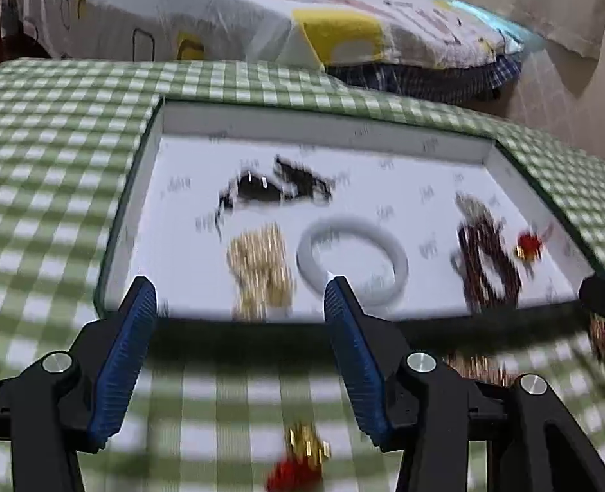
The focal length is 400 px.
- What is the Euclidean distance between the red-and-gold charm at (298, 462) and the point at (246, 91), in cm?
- 36.7 centimeters.
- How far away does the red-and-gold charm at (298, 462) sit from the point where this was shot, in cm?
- 14.0 centimeters.
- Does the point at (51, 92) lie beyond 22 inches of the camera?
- No.
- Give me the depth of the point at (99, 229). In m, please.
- 0.218 meters.
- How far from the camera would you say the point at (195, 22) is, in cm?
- 59.4 centimeters.
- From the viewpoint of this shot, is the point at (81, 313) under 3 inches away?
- No.
